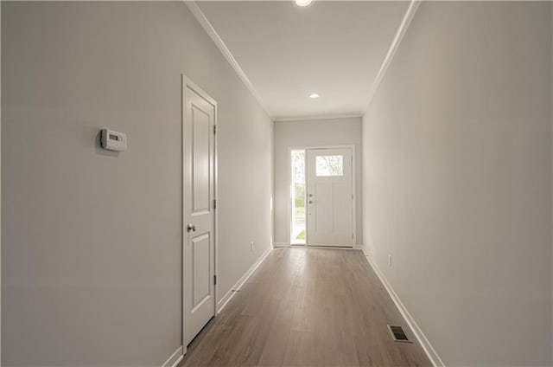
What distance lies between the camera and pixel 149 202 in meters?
1.65

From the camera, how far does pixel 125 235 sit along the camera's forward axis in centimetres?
145

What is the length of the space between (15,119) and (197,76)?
5.15 feet

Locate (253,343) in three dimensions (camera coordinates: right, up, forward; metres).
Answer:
(-0.18, -1.25, 2.14)

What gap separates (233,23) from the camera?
2414 millimetres

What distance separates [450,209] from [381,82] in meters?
2.48

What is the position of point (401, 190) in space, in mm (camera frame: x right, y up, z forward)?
(1219, -72, 2664)

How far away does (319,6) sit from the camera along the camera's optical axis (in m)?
2.20

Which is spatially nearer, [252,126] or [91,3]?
[91,3]

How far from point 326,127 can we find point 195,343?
4.53 m

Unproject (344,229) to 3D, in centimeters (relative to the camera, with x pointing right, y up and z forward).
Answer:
(138, -94, 554)

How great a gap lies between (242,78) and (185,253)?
245 cm

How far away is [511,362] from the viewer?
1.12 m

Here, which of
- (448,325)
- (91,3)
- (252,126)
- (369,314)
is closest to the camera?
(91,3)

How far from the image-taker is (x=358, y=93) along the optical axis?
4270 millimetres

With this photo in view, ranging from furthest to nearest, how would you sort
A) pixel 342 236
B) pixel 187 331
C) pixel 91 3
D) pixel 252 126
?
pixel 342 236 > pixel 252 126 > pixel 187 331 > pixel 91 3

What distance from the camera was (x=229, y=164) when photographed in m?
3.10

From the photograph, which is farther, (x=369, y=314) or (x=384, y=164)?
(x=384, y=164)

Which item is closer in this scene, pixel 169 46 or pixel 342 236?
pixel 169 46

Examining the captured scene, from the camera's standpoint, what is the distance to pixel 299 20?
2371 mm

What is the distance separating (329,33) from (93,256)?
8.42 feet

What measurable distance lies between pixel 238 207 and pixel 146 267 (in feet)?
5.84

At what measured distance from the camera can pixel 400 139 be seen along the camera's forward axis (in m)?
2.68
